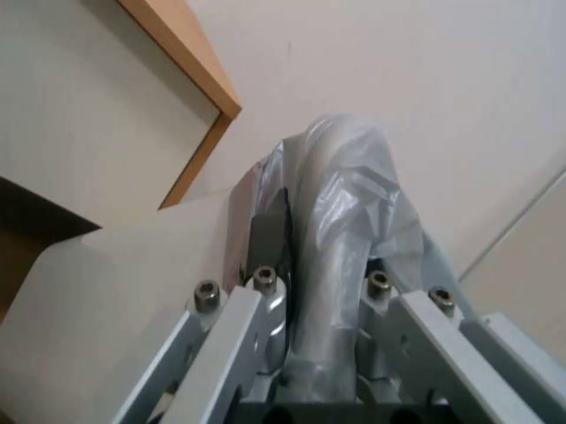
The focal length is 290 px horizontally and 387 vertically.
Question: Tell me the distance from the viewpoint to point (233, 173). Give it in metres. Answer in JSON.
Answer: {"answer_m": 0.654}

Question: Tell me how far into the scene point (130, 93) sits, measured from the camera. Give it in metres. Answer in JSON.
Answer: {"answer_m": 0.210}

Question: How far is point (346, 50) from me, looking through this camera? Give it in metres. Answer in JSON.
Answer: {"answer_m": 0.638}

Question: I'd like the distance from the camera to point (226, 148). Give it in metres. Answer in JSON.
Answer: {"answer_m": 0.622}

Question: point (165, 186) further from lens than point (7, 49)
Answer in JSON.
Answer: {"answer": true}

Question: distance camera point (150, 79)
Give it in metres. Answer in JSON.
Answer: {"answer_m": 0.210}

Question: how far is it point (7, 49) to point (165, 186)
Give it in metres. Answer in JSON.
Answer: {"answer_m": 0.122}

